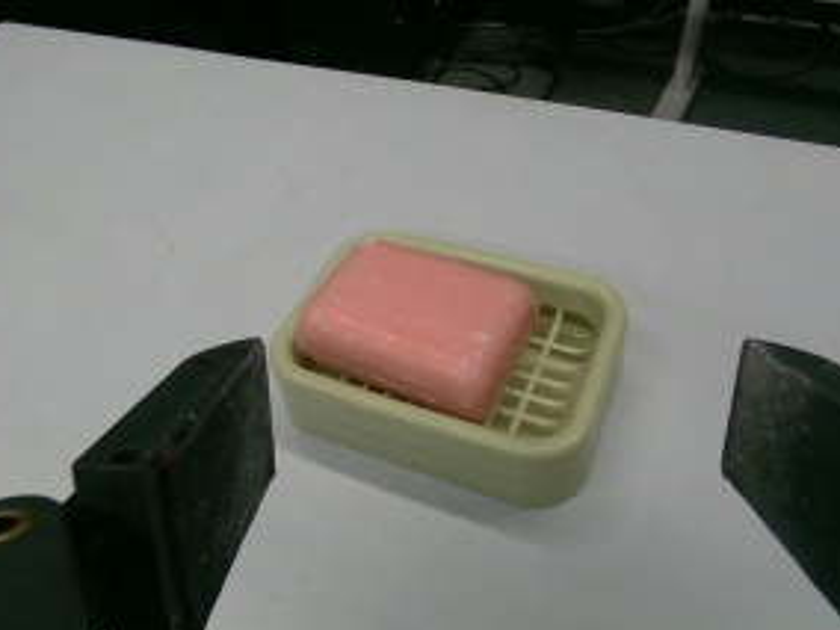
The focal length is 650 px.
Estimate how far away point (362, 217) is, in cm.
33.2
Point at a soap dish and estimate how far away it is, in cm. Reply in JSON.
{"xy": [519, 456], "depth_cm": 20.4}
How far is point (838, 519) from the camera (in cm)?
7.9
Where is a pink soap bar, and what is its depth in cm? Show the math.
Location: (412, 323)
Edge pixels: (317, 292), (516, 358)
Size in pixels = sqrt((516 - 317)**2 + (358 - 292)**2) = 210 px
Actual size ~ 7.6 cm
Distance from the camera = focal length * actual size / size in pixels = 650 * 7.6 / 210 = 23.5 cm
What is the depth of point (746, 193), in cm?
31.9
